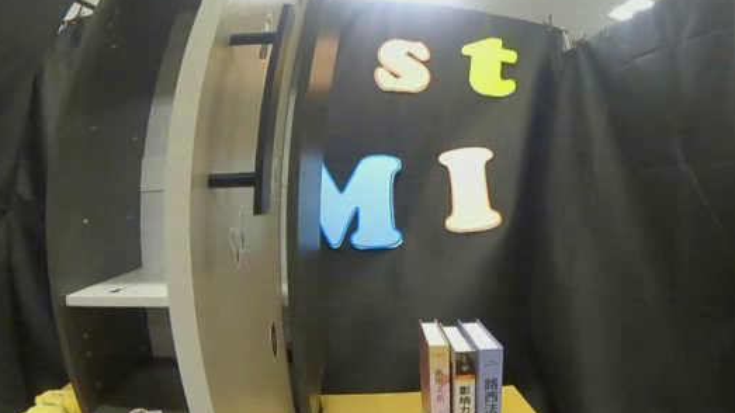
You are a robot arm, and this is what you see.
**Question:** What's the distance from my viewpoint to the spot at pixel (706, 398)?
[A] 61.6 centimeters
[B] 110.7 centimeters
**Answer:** A

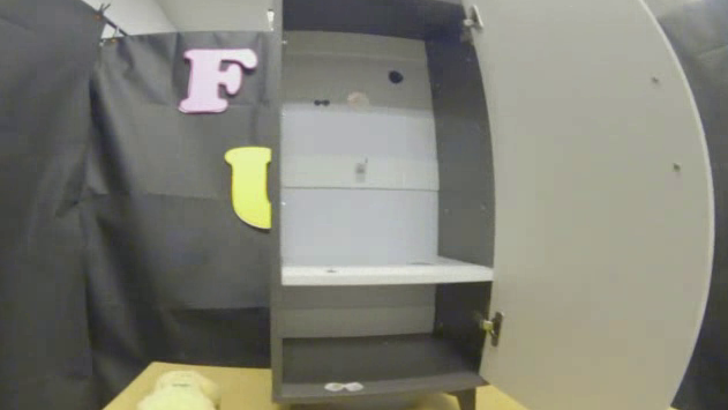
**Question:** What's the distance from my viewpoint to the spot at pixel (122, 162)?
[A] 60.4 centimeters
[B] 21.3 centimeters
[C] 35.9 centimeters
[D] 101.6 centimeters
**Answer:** A

